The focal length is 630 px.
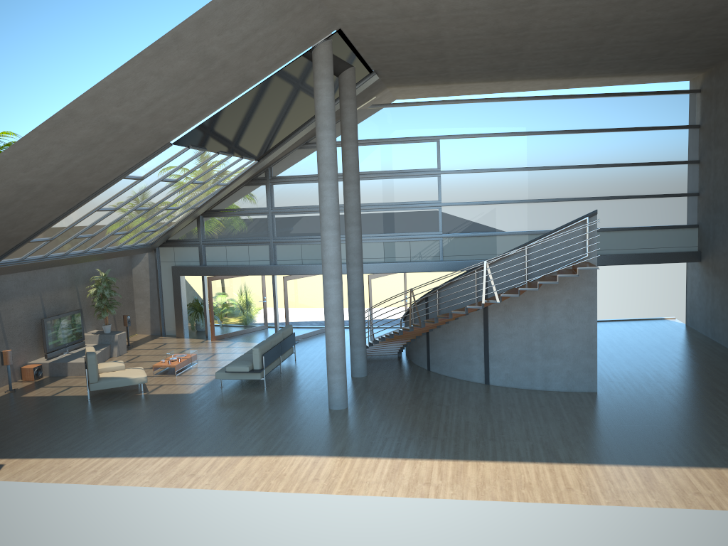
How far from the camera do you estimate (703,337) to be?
17.1 m

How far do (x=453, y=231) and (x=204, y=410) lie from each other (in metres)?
8.74

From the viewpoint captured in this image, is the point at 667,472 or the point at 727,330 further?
the point at 727,330

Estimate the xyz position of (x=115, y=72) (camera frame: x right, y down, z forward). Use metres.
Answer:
(-3.35, -2.70, 8.51)

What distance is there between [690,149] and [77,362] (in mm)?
17246

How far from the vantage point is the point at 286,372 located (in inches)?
594

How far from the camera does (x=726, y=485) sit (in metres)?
8.36

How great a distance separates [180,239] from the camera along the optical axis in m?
19.8

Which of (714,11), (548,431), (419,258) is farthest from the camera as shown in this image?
(419,258)

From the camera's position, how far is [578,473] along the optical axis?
892 centimetres

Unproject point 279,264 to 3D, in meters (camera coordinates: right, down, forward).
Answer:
(-2.48, -0.24, 18.58)

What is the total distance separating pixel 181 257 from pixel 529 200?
421 inches

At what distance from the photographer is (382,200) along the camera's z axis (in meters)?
18.0

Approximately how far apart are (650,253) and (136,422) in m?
13.9

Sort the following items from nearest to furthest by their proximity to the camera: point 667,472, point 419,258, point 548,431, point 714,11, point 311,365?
point 667,472, point 548,431, point 714,11, point 311,365, point 419,258

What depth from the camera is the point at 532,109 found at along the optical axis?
17.4 m

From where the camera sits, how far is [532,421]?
36.4 feet

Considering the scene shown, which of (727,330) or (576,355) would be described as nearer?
(576,355)

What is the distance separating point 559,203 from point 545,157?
4.44 ft

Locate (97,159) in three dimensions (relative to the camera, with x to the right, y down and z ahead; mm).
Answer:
(-4649, -1975, 10980)

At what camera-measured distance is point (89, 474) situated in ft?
31.4

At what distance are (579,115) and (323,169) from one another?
919cm
